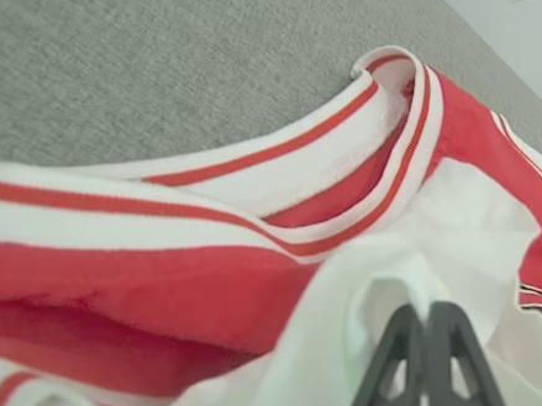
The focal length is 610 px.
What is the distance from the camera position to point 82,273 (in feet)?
0.384

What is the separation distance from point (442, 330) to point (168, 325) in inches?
2.27

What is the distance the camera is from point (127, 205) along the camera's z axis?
128 millimetres

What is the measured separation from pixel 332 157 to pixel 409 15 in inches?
5.97

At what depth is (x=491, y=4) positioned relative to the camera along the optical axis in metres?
0.556

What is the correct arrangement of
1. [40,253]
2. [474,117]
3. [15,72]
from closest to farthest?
[40,253], [15,72], [474,117]

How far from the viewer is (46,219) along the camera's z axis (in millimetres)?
122

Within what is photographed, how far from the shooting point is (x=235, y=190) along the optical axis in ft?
0.559

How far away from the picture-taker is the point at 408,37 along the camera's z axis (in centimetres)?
29.6

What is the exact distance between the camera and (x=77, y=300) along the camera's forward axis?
117mm

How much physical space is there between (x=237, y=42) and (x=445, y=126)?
0.257ft

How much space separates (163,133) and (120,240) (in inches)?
2.25

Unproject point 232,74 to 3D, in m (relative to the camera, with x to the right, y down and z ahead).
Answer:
(-0.010, -0.039, 0.201)

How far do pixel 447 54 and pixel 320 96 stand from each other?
0.133 meters

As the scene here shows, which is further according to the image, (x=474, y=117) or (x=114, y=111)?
(x=474, y=117)

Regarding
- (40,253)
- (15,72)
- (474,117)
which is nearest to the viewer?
(40,253)

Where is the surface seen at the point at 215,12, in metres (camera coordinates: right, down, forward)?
(-0.016, -0.060, 0.213)

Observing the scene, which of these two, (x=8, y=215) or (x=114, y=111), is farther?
(x=114, y=111)

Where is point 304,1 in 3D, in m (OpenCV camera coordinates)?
(0.015, -0.077, 0.250)

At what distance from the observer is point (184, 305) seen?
0.123m

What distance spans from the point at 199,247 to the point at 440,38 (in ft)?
0.819

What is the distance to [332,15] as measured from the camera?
258 millimetres

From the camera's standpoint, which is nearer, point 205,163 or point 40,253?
point 40,253
